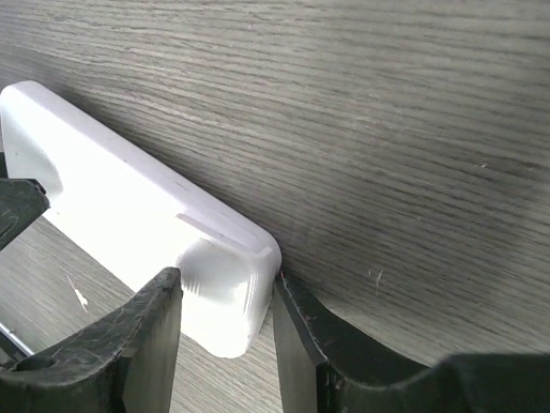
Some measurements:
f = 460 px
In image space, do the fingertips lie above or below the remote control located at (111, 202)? Below.
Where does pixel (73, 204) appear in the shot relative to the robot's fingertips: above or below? Above.
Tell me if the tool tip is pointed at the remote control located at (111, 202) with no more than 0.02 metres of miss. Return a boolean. false
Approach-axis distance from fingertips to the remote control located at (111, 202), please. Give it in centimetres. About 3.2 centimetres.
